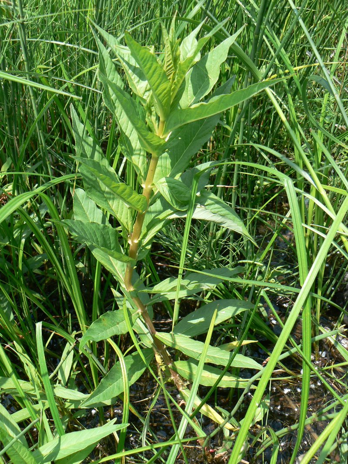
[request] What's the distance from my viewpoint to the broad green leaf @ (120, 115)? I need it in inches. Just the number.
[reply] 26
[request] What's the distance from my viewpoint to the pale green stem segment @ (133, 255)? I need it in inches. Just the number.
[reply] 28
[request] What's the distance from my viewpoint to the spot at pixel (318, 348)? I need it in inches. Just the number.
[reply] 35
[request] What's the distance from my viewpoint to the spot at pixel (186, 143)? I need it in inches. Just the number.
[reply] 26
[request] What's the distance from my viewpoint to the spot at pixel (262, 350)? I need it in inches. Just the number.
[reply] 35
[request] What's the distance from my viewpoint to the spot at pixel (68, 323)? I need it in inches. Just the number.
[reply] 35
